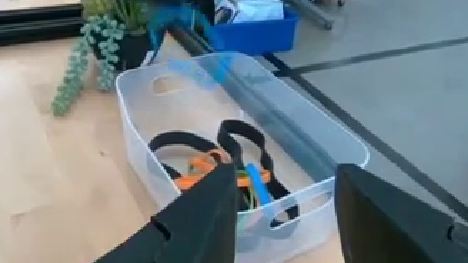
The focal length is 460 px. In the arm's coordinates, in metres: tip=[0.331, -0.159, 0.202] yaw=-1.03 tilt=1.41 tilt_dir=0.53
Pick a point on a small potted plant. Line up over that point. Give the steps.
Small potted plant: pixel (114, 40)
Going straight down, the gripper lands: below the image
Offset right in the image ≈ -0.140 m
Offset up in the image ≈ 0.398 m
Image right, in the arm's axes = (cos(yaw), sin(yaw)) = (cos(-1.03), sin(-1.03)) = (0.515, -0.857)
Image up, in the arm's axes = (-sin(yaw), cos(yaw)) = (0.857, 0.515)
Move = offset right × image right + offset up × image up = -0.140 × (0.515, -0.857) + 0.398 × (0.857, 0.515) = (0.269, 0.325) m
New position = tip + move = (0.331, -0.159) + (0.269, 0.325) = (0.600, 0.166) m
Distance to move = √(0.269² + 0.325²) = 0.422 m
Lined up before the move (within 0.02 m)? 0.422 ≥ 0.02, so no
